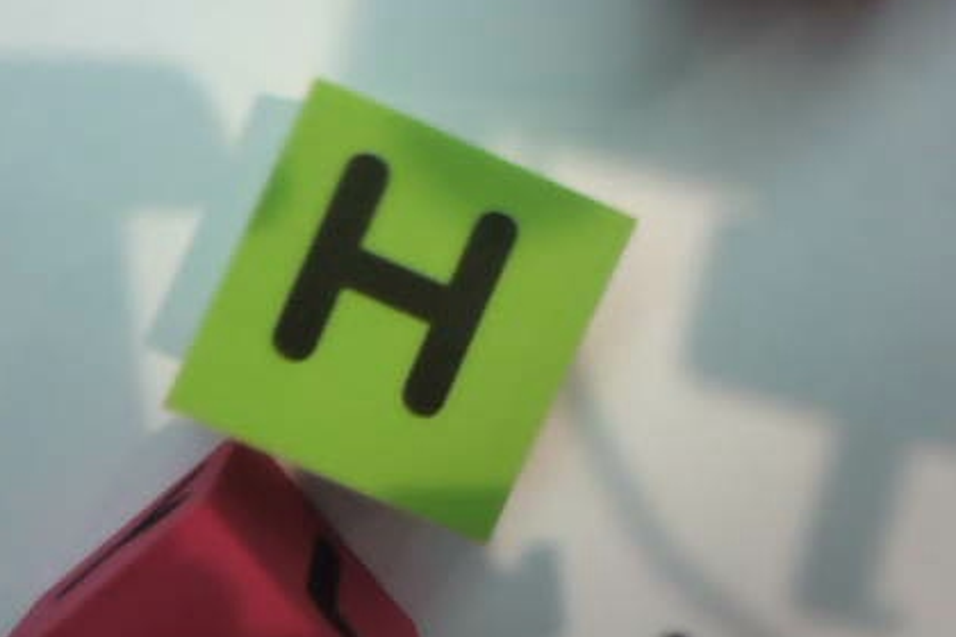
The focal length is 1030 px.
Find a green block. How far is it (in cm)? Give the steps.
Pixel: (413, 287)
Opposite edges: (326, 474), (476, 149)
Apparent span = √((476 − 326)² + (474 − 149)²) = 358 px
True span ≈ 5.0 cm
Depth = focal length × true span / apparent span = 1030 × 5.0 / 358 = 14.4 cm
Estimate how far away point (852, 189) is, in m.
0.197
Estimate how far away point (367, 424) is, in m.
0.144
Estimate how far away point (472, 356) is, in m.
0.145
